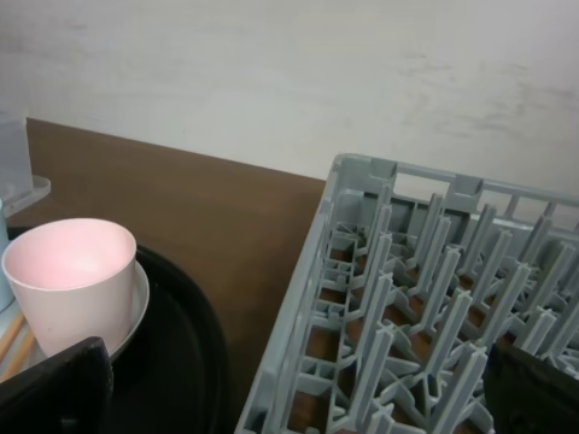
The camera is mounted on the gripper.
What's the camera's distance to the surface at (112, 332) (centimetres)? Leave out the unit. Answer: 26.0
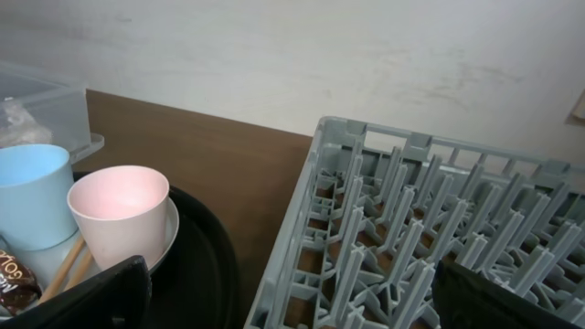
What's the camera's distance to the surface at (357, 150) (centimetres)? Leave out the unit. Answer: 43.8
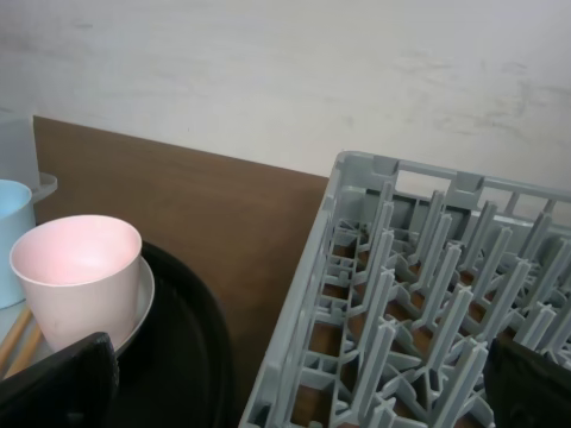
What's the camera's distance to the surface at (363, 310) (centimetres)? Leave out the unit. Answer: 33.8
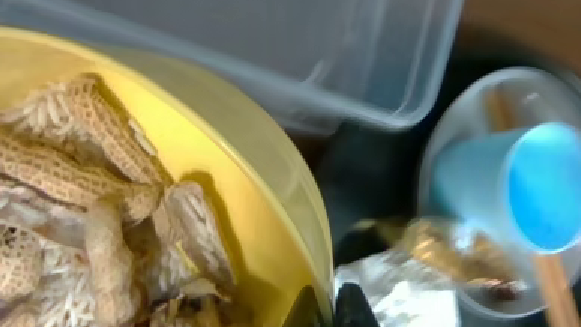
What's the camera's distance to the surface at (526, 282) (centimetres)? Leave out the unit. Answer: 37.8
